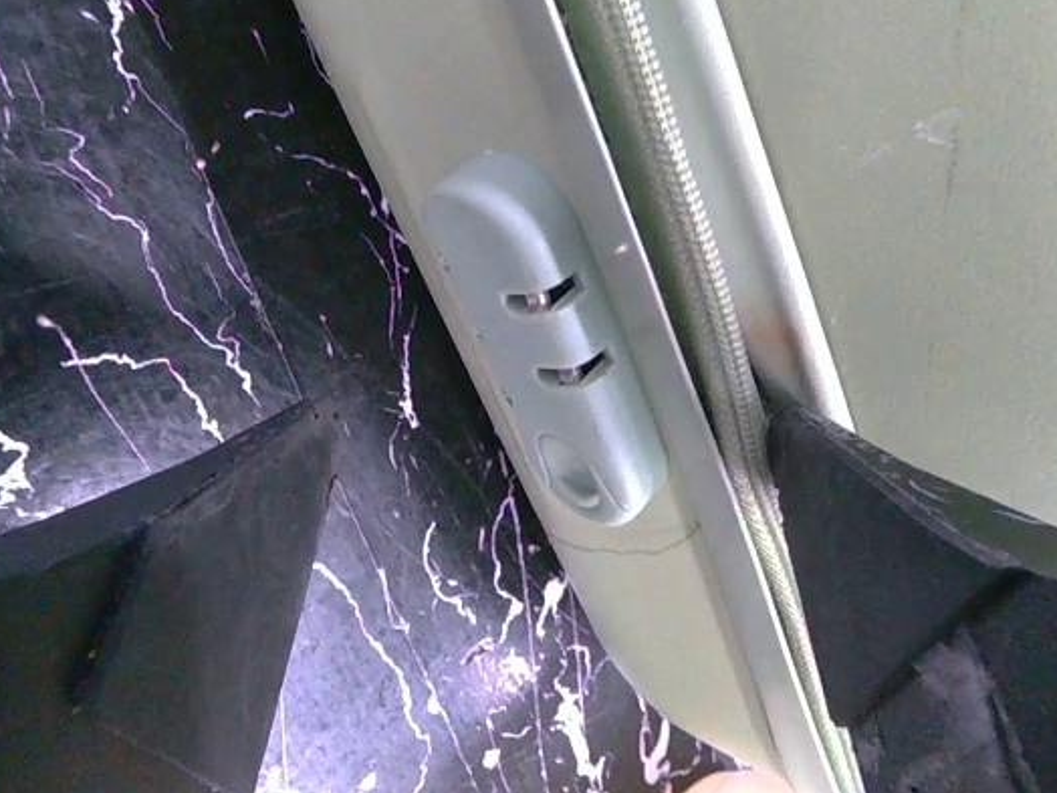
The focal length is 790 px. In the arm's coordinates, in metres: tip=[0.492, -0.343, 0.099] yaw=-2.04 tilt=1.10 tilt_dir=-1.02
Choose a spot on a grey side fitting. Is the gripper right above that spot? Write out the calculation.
Grey side fitting: pixel (549, 342)
Where the gripper would land: (549, 420)
Offset right in the image ≈ -0.009 m
Offset up in the image ≈ 0.016 m
Image right, in the arm's axes = (cos(yaw), sin(yaw)) = (cos(-2.04), sin(-2.04)) = (-0.452, -0.892)
Image up, in the arm's axes = (-sin(yaw), cos(yaw)) = (0.892, -0.452)
Move = offset right * image right + offset up * image up = -0.009 * (-0.452, -0.892) + 0.016 * (0.892, -0.452) = (0.018, 0.001) m
Target = tip + move = (0.492, -0.343) + (0.018, 0.001) = (0.510, -0.342) m
Length of the move = sqrt(0.018^2 + 0.001^2) = 0.018 m
Lined up (within 0.02 m)? 0.018 < 0.02, so yes
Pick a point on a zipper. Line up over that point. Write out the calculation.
Zipper: pixel (658, 172)
Where the gripper would land: (549, 420)
Offset right in the image ≈ -0.007 m, ignoring height (the point only appears right of the landing spot because of the viewpoint)
Offset up in the image ≈ 0.042 m
Image right, in the arm's axes = (cos(yaw), sin(yaw)) = (cos(-2.04), sin(-2.04)) = (-0.452, -0.892)
Image up, in the arm's axes = (-sin(yaw), cos(yaw)) = (0.892, -0.452)
Move = offset right * image right + offset up * image up = -0.007 * (-0.452, -0.892) + 0.042 * (0.892, -0.452) = (0.041, -0.013) m
Target = tip + move = (0.492, -0.343) + (0.041, -0.013) = (0.533, -0.356) m
Length of the move = sqrt(0.041^2 + (-0.013)^2) = 0.043 m
Lined up to begin with (within 0.02 m)? 0.043 >= 0.02, so no
